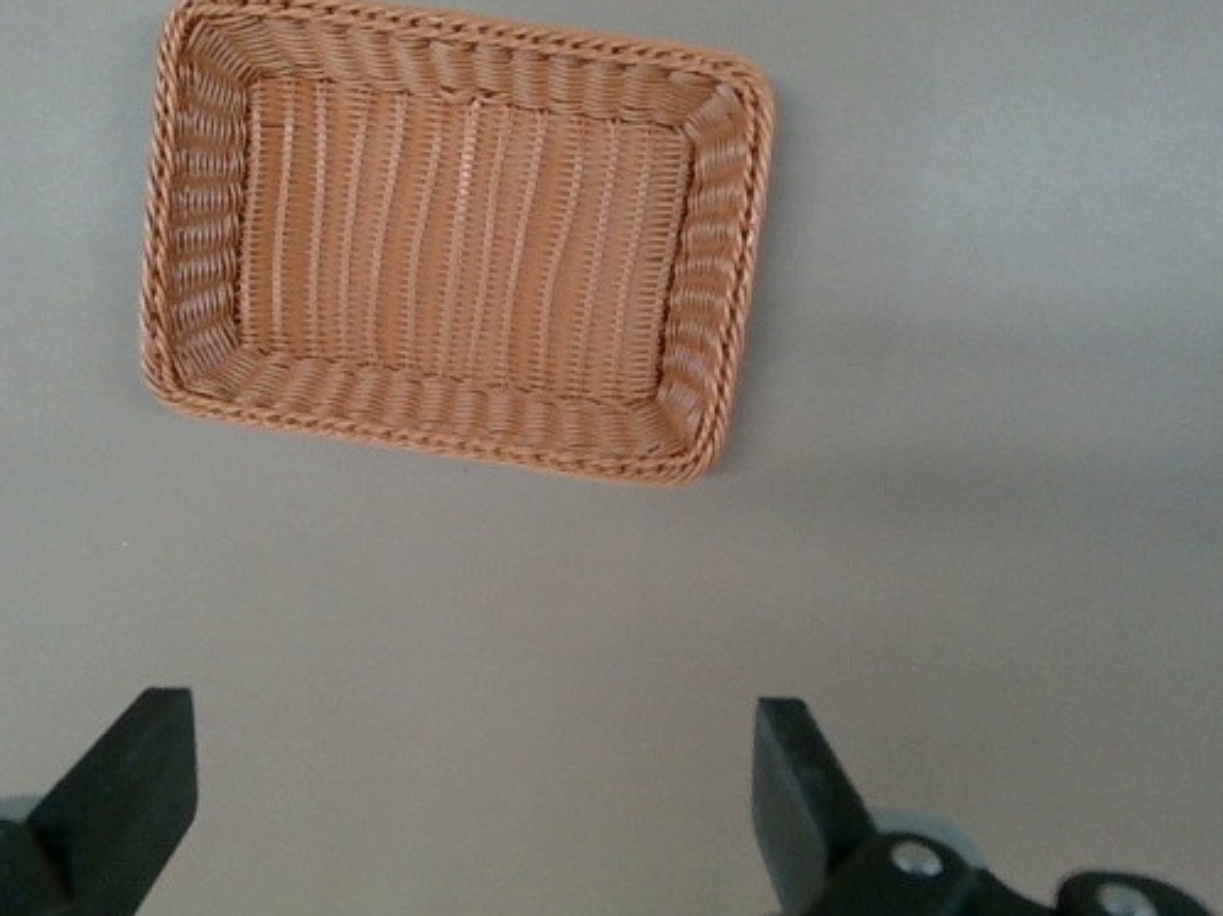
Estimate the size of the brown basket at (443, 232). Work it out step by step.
Physical span ≈ 34.3 cm
Edges: (151, 190), (749, 277)
Span in the image = √((749 − 151)² + (277 − 190)²) = 604 px
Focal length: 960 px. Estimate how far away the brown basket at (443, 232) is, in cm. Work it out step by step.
Distance from the camera = focal length × physical span ÷ span in the image = 960 × 34.3 ÷ 604 = 54.5 cm
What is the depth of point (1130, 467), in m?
0.603
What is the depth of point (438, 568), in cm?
63.1
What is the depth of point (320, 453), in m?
0.623
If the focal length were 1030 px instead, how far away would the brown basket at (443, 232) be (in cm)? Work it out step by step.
Distance from the camera = focal length × physical span ÷ span in the image = 1030 × 34.3 ÷ 604 = 58.5 cm
